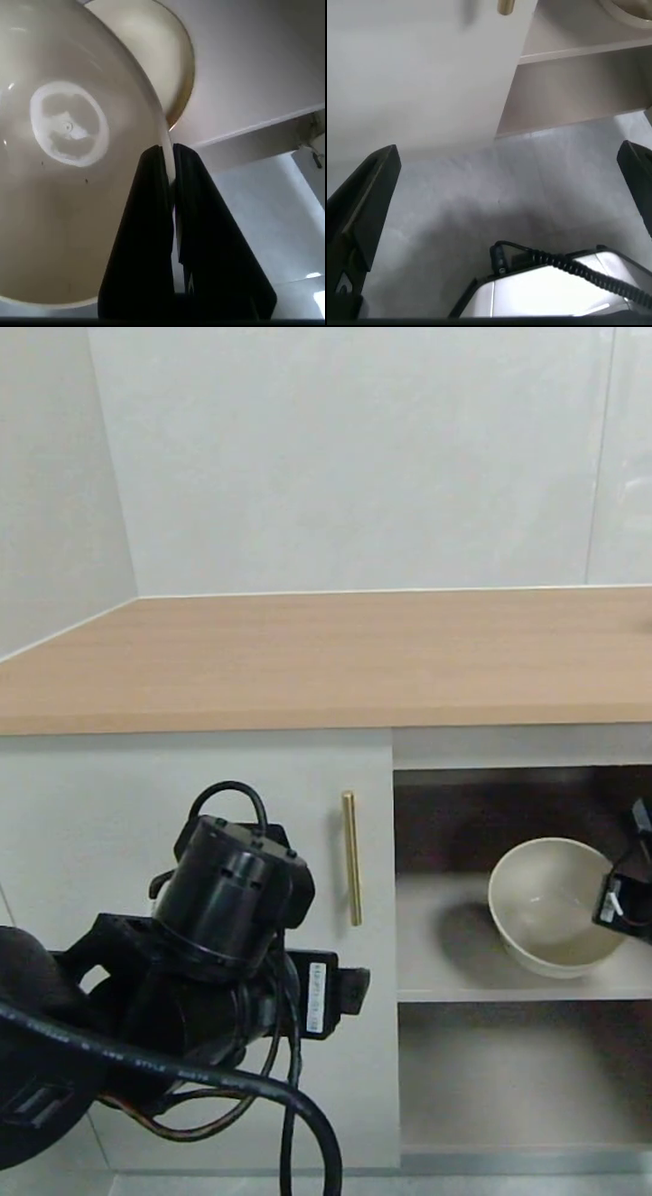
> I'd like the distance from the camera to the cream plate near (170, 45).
That's 0.246 m.
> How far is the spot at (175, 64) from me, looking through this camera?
Approximately 0.244 m.
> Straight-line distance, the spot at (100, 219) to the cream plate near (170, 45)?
That's roughly 0.155 m.
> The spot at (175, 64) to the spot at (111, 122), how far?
roughly 0.093 m
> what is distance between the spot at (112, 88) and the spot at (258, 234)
Straight line: 0.569 m.
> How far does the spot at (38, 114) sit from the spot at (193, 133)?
They're about 0.114 m apart.
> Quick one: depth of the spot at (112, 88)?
It's 0.170 m away.
